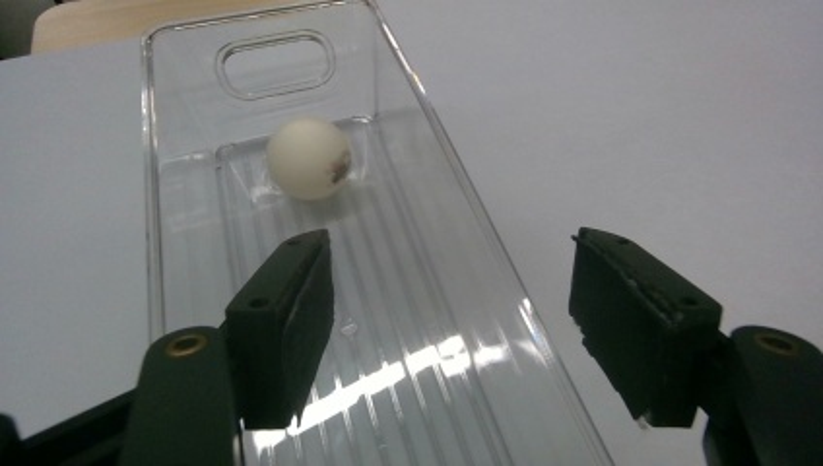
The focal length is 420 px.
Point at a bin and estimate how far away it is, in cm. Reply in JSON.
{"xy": [466, 216], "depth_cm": 22.0}
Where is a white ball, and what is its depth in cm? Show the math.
Location: (309, 158)
Edge pixels: (266, 159), (352, 159)
Apparent size = 352 - 266 = 86 px
True size ~ 4.1 cm
Depth = focal length * true size / apparent size = 420 * 4.1 / 86 = 20.0 cm
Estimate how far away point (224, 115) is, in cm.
22.4
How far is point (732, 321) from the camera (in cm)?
19.5
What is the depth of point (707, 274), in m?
0.207
